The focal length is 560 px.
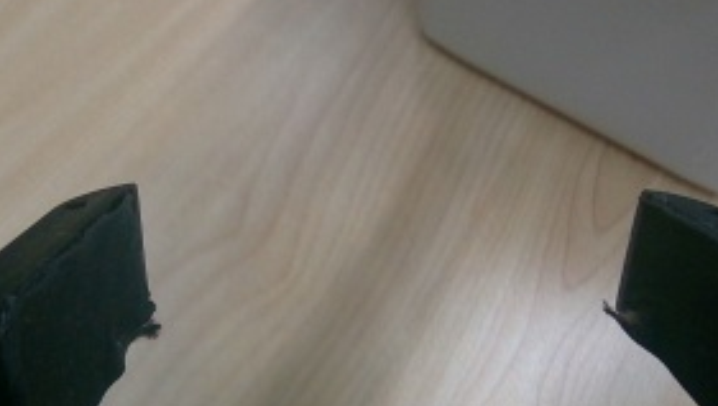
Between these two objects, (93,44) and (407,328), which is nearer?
(407,328)

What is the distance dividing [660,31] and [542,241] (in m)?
0.08

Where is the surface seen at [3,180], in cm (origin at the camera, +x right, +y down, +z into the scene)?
(-13.7, -0.9, 20.7)

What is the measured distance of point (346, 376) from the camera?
0.19 metres

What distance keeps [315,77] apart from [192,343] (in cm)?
11.9

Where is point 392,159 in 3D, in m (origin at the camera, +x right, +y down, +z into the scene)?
(0.013, -0.018, 0.226)

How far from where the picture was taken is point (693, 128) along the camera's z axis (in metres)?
0.21

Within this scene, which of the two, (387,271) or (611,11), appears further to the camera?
(387,271)

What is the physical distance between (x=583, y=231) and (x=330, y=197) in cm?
10.1

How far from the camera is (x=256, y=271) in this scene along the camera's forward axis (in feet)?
0.67

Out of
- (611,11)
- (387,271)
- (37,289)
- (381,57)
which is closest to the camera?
(37,289)

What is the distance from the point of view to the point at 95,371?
3.06 inches

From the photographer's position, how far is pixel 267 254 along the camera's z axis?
20.6 cm

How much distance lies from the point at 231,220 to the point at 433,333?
0.281 ft

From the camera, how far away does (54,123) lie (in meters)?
0.22

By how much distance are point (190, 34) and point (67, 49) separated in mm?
53

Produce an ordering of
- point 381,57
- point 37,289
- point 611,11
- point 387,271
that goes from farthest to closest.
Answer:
point 381,57 > point 387,271 > point 611,11 > point 37,289

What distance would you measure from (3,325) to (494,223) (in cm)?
18.6

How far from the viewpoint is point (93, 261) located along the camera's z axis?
0.08m

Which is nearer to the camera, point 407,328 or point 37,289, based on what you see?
point 37,289

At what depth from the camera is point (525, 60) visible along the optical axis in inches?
8.71

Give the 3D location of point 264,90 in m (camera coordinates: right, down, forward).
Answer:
(-0.040, -0.048, 0.232)

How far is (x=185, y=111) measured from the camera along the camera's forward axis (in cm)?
22.5
